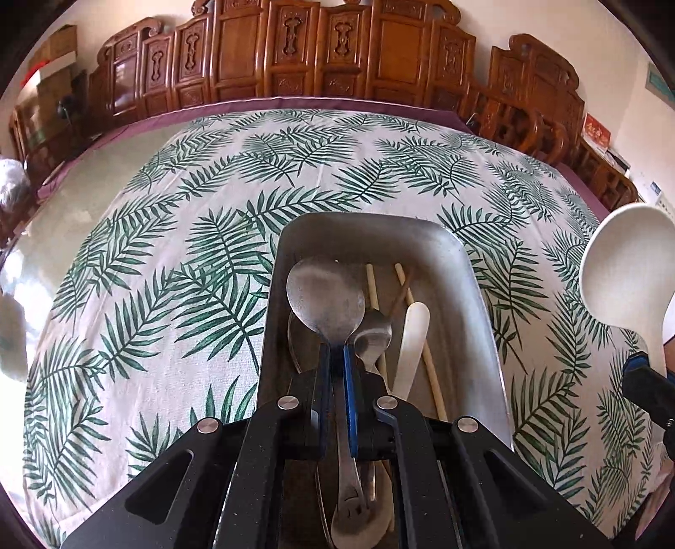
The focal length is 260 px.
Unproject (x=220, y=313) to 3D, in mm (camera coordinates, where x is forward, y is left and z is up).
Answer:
(179, 86, -20)

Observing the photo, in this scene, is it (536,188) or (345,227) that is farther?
(536,188)

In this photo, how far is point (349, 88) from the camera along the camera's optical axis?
2.862ft

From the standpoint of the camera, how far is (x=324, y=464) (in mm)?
120

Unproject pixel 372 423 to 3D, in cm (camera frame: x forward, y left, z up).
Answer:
(7.3, -1.1, -4.3)

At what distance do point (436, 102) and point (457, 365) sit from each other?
3.929 feet

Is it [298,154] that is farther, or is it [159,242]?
[298,154]

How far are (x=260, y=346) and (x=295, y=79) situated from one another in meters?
1.154

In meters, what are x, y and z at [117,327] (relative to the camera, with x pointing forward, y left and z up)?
(0.159, 0.185, -0.033)

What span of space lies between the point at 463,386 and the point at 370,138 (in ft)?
1.250

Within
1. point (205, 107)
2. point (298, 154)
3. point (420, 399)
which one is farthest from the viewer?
point (205, 107)

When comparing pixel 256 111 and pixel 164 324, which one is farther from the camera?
pixel 256 111

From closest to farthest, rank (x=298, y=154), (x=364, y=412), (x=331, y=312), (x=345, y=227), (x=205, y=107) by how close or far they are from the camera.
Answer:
(x=364, y=412) → (x=331, y=312) → (x=345, y=227) → (x=298, y=154) → (x=205, y=107)

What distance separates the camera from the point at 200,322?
0.174 m

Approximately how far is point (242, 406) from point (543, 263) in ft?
1.121

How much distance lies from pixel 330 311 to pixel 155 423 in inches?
5.66

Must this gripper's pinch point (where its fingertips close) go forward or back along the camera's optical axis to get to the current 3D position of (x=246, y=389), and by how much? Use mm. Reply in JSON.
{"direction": "forward", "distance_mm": 20}

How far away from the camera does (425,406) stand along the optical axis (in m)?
0.150

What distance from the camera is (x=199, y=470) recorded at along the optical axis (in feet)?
0.153

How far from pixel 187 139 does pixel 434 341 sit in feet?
1.657

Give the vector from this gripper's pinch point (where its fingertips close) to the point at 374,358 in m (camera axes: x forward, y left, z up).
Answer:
(0.004, -0.020, -0.003)

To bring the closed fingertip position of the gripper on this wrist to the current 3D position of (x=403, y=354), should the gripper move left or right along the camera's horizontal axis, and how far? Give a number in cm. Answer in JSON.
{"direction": "right", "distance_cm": 3.7}

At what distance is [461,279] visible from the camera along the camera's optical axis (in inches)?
6.27

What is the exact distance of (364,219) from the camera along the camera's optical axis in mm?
171

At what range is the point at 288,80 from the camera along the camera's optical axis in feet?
2.761

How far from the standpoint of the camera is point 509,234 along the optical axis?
0.264m

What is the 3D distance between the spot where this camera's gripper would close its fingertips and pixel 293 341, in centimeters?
3.1
